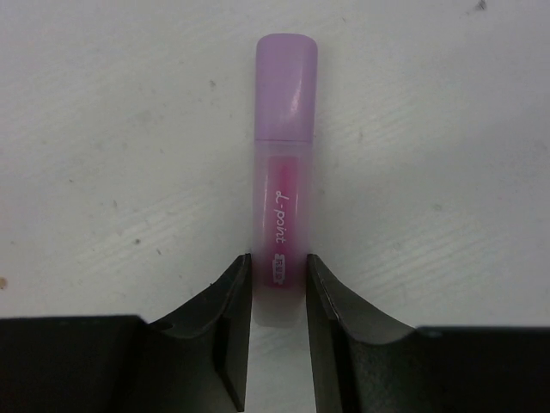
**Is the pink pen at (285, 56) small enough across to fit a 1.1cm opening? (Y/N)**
N

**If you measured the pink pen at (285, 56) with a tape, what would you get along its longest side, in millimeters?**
Approx. 122mm

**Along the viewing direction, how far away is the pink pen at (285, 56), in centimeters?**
Approx. 13.0cm

